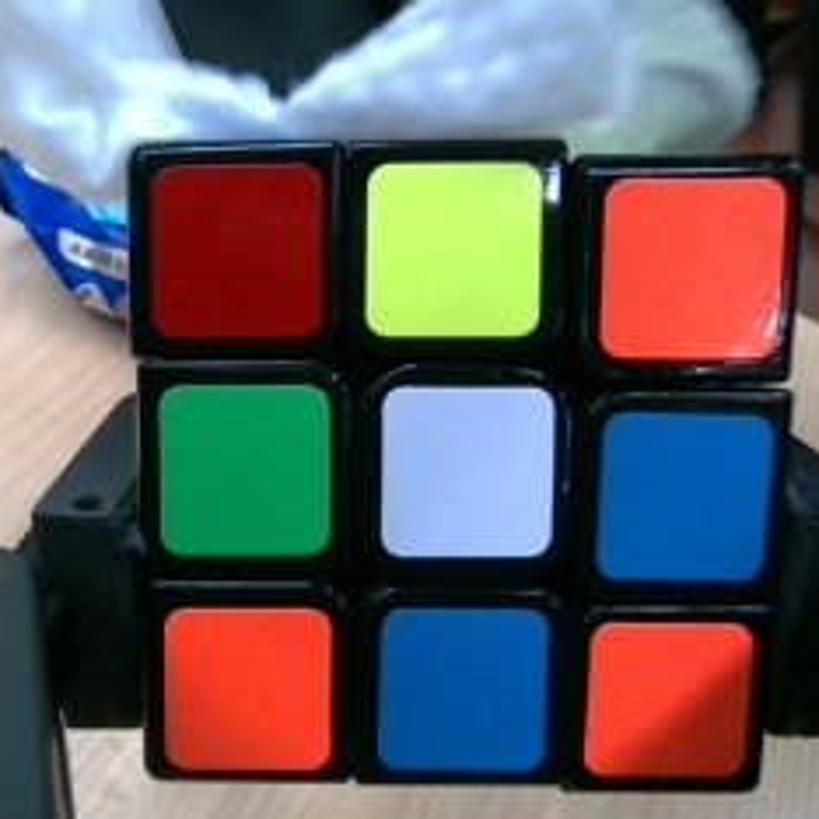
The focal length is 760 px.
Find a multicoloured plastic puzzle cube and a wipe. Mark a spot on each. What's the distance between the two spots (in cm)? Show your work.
Multicoloured plastic puzzle cube: pixel (463, 327), depth ≈ 7.0 cm
Wipe: pixel (540, 64), depth ≈ 7.9 cm
Difference across the image ≈ 3.0 cm
Depth difference = 7.9 - 7.0 = 0.9 cm
Distance = √(difference across the image² + depth difference²) = √(3.0² + 0.9²) = 3.1 cm
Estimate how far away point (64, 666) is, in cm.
7.4
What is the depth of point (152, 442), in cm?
7.3
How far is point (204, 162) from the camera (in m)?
0.067
